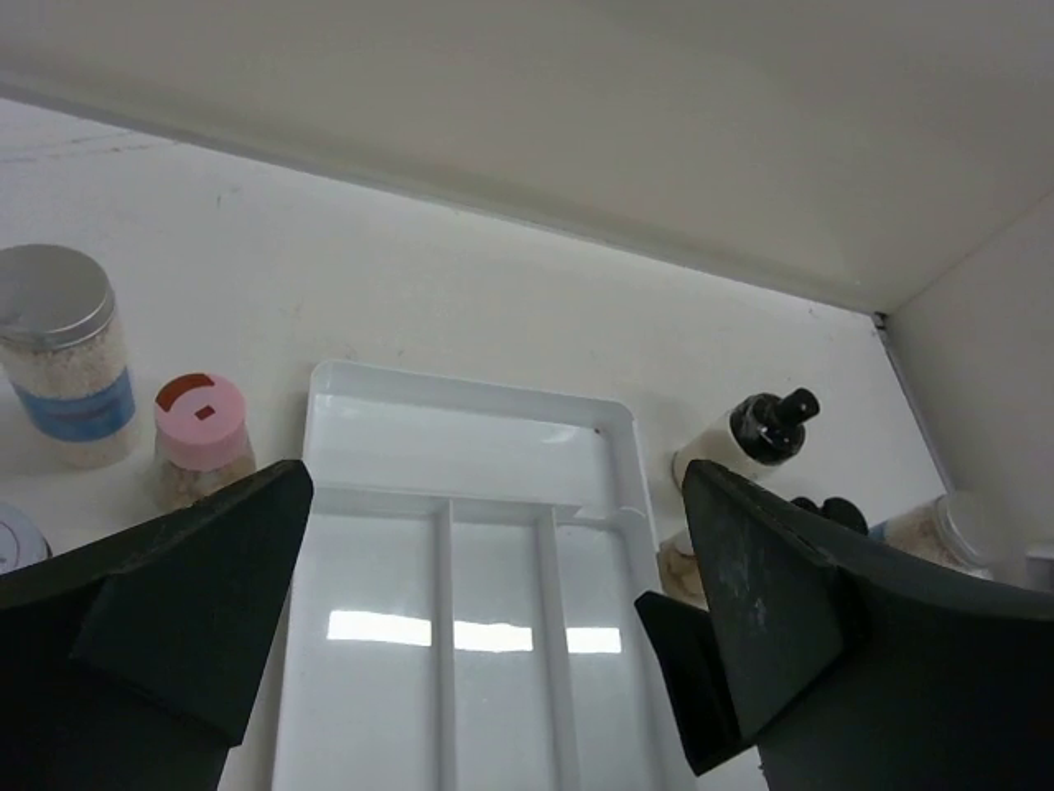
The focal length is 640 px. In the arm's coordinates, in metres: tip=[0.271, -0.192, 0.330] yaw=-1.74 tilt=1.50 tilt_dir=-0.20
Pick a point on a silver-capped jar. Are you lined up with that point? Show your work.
Silver-capped jar: at (60, 355)
Where the gripper would land if it went straight down: (314, 709)
Error right in the picture: about -0.166 m
Error up in the picture: about 0.134 m
Picture right, in the arm's axes = (cos(yaw), sin(yaw)) = (cos(-1.74), sin(-1.74)) = (-0.168, -0.986)
Picture up, in the arm's axes = (-sin(yaw), cos(yaw)) = (0.986, -0.168)
Move = error right * picture right + error up * picture up = -0.166 * (-0.168, -0.986) + 0.134 * (0.986, -0.168) = (0.160, 0.141) m
New position = tip + move = (0.271, -0.192) + (0.160, 0.141) = (0.431, -0.051) m
Length of the move = sqrt(0.160^2 + 0.141^2) = 0.213 m
Lined up (within 0.02 m)? 0.213 >= 0.02, so no
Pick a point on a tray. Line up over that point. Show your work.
Tray: at (463, 391)
Where the gripper would land if it went straight down: (314, 709)
Error right in the picture: about 0.073 m
Error up in the picture: about 0.238 m
Picture right, in the arm's axes = (cos(yaw), sin(yaw)) = (cos(-1.74), sin(-1.74)) = (-0.168, -0.986)
Picture up, in the arm's axes = (-sin(yaw), cos(yaw)) = (0.986, -0.168)
Move = error right * picture right + error up * picture up = 0.073 * (-0.168, -0.986) + 0.238 * (0.986, -0.168) = (0.222, -0.112) m
New position = tip + move = (0.271, -0.192) + (0.222, -0.112) = (0.493, -0.304) m
Length of the move = sqrt(0.222^2 + (-0.112)^2) = 0.249 m
Lined up already (within 0.02 m)? 0.249 >= 0.02, so no
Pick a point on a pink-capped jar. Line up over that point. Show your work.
Pink-capped jar: at (201, 432)
Where the gripper would land if it went straight down: (314, 709)
Error right in the picture: about -0.094 m
Error up in the picture: about 0.116 m
Picture right, in the arm's axes = (cos(yaw), sin(yaw)) = (cos(-1.74), sin(-1.74)) = (-0.168, -0.986)
Picture up, in the arm's axes = (-sin(yaw), cos(yaw)) = (0.986, -0.168)
Move = error right * picture right + error up * picture up = -0.094 * (-0.168, -0.986) + 0.116 * (0.986, -0.168) = (0.130, 0.073) m
New position = tip + move = (0.271, -0.192) + (0.130, 0.073) = (0.401, -0.119) m
Length of the move = sqrt(0.130^2 + 0.073^2) = 0.149 m
Lined up already (within 0.02 m)? 0.149 >= 0.02, so no
